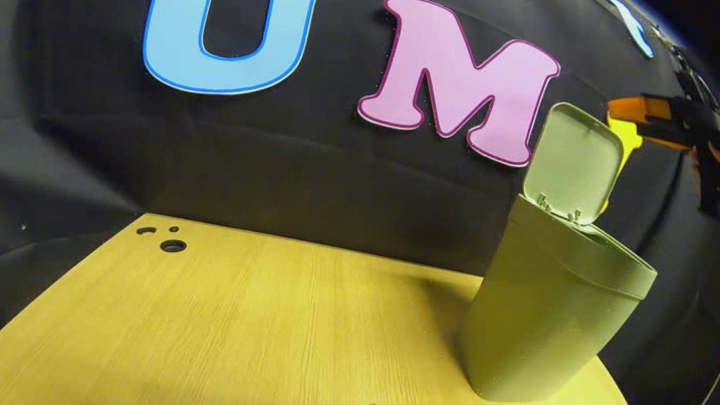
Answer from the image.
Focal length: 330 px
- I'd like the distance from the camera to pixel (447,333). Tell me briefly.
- Judging by eye, pixel (447,333) is 54.0cm from the camera.
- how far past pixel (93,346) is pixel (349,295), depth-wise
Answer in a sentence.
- Behind pixel (93,346), at a greater camera distance, sits pixel (349,295), by 31.7cm.
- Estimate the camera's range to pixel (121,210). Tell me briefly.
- The range from the camera to pixel (121,210) is 59.4cm.
